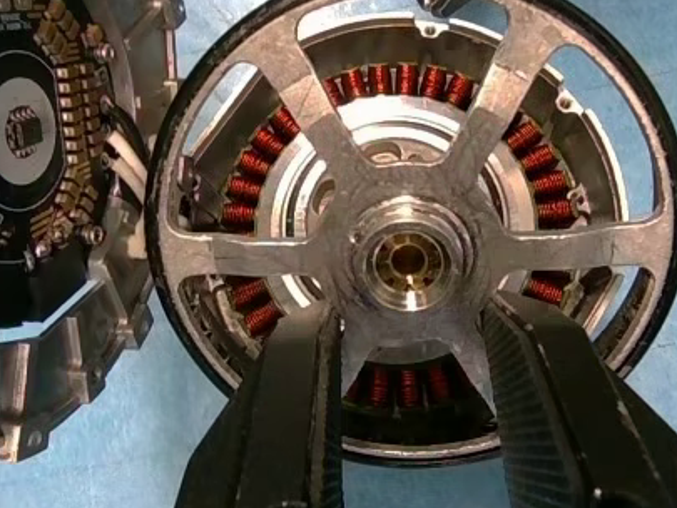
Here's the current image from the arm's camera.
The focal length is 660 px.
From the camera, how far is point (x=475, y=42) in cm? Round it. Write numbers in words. thirteen centimetres
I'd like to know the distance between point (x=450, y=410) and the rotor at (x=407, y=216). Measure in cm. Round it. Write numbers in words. four centimetres
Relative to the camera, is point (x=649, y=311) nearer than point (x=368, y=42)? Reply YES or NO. YES
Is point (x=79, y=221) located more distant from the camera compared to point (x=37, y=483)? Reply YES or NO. NO
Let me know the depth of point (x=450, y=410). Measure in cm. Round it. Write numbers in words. twelve centimetres
